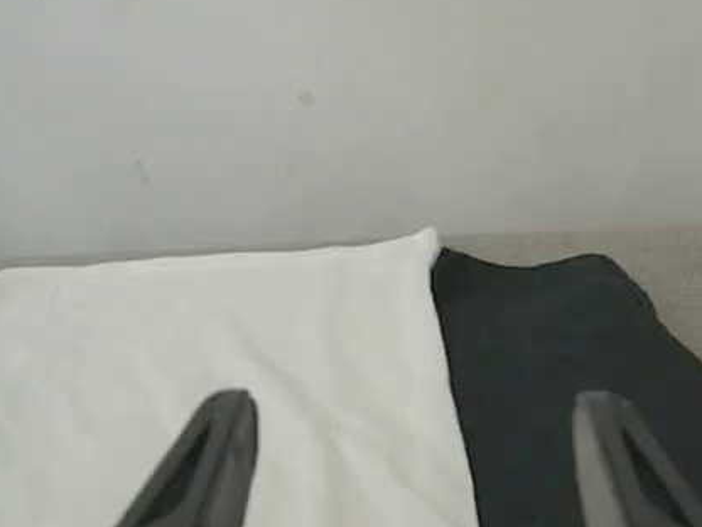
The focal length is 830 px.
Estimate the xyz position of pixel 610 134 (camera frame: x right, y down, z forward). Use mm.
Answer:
(170, -85, 543)

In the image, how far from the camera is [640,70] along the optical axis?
519mm

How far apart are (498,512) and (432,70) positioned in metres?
0.339

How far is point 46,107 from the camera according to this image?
22.61 inches

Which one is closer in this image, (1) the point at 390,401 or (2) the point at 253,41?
(1) the point at 390,401

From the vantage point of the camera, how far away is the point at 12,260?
63.4 cm

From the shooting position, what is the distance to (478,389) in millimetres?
313

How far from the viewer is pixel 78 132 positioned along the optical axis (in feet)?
1.908

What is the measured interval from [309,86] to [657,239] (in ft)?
0.798

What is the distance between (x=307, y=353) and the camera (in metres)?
0.349

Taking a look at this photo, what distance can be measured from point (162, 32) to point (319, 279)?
22.5 centimetres

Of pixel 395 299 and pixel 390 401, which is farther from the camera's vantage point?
pixel 395 299

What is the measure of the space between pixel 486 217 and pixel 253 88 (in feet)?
0.587

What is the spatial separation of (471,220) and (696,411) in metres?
0.308

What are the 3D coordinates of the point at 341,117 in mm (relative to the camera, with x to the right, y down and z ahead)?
(-6, -95, 556)

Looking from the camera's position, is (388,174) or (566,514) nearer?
(566,514)

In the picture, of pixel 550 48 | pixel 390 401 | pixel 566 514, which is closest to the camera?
pixel 566 514

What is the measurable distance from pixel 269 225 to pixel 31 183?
168 millimetres

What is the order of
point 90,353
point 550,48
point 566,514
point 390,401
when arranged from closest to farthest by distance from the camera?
point 566,514 → point 390,401 → point 90,353 → point 550,48

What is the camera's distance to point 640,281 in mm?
385

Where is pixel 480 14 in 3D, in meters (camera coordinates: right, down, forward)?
(0.078, -0.151, 0.511)

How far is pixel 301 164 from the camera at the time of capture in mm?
578

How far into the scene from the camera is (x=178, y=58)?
1.790 feet
